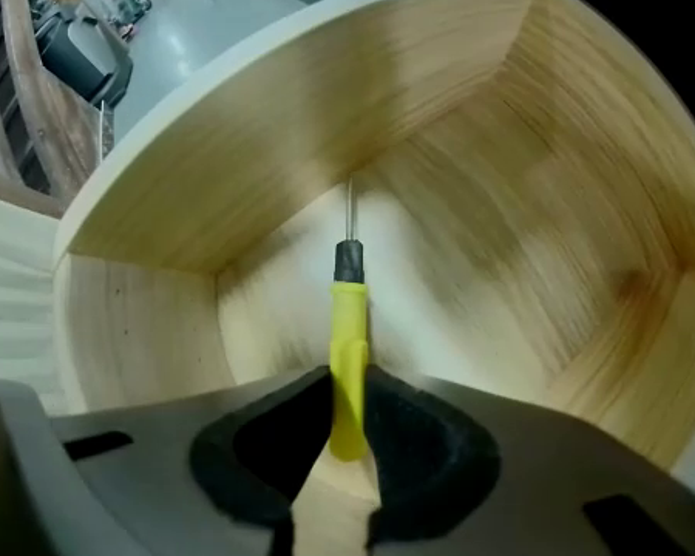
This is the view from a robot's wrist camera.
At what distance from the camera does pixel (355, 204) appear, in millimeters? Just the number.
141
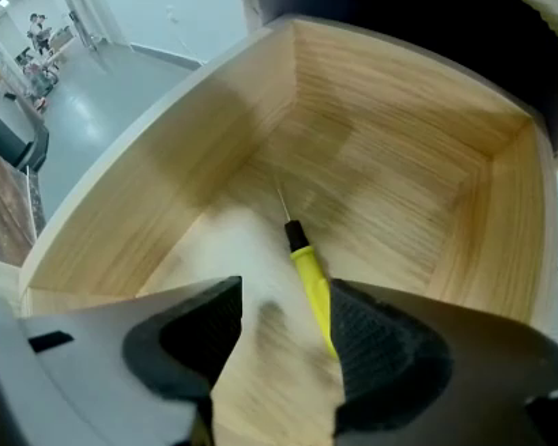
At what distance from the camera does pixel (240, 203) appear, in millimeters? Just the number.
179
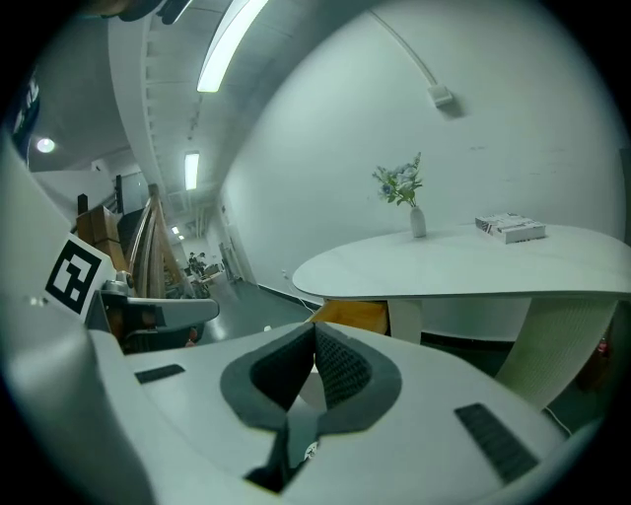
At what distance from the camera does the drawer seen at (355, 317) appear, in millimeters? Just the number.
526
